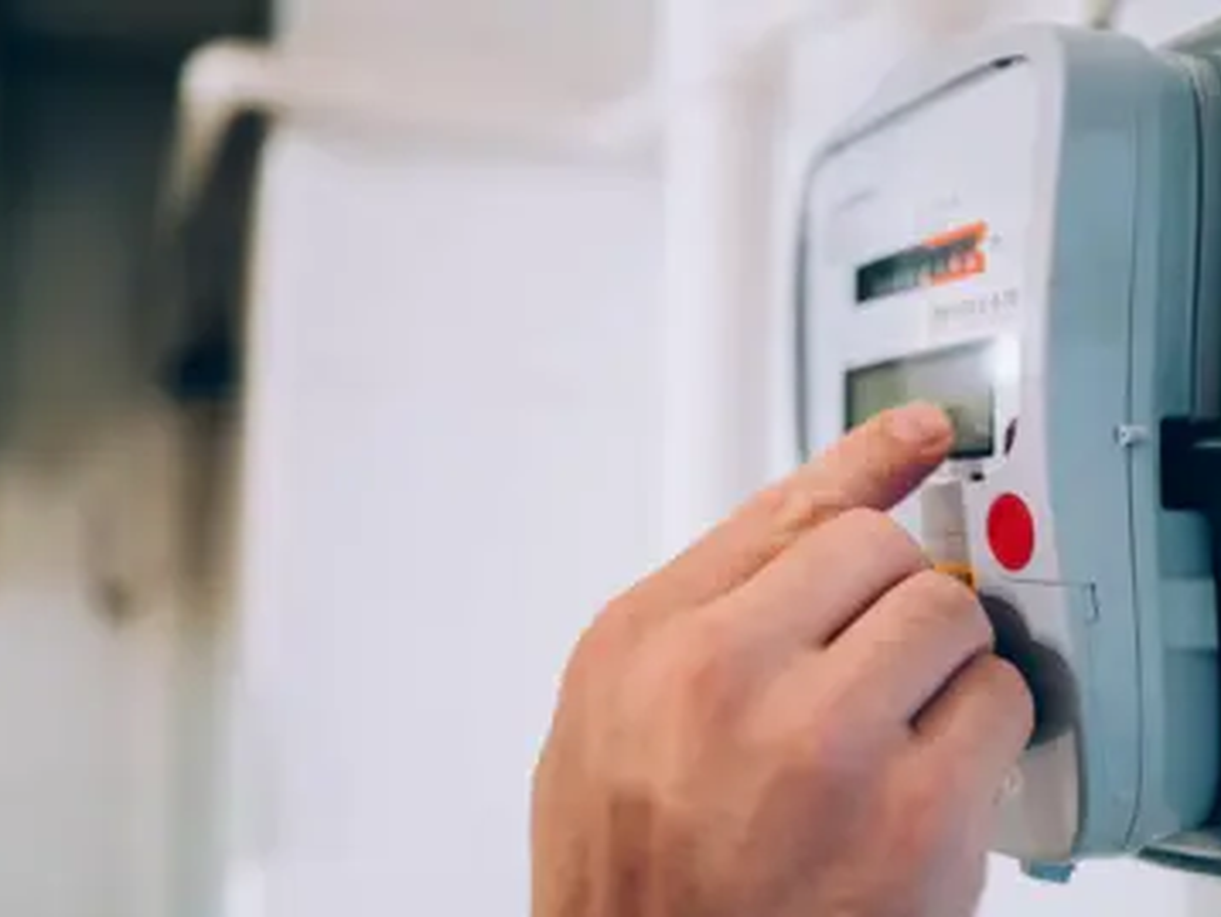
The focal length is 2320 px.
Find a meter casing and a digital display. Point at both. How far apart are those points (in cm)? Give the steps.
Meter casing: pixel (1058, 386), depth: about 50.1 cm
Digital display: pixel (939, 390), depth: about 54.3 cm
Gap across the image: about 2.3 cm
Depth gap = 54.3 - 50.1 = 4.2 cm
Straight-line distance = sqrt(gap across the image^2 + depth gap^2) = sqrt(2.3^2 + 4.2^2) = 4.8 cm
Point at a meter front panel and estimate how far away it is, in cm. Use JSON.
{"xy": [960, 356], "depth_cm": 53.4}
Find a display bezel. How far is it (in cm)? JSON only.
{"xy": [932, 359], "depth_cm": 54.8}
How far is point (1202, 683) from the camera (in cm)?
50.8
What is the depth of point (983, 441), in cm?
52.1
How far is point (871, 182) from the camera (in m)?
0.578
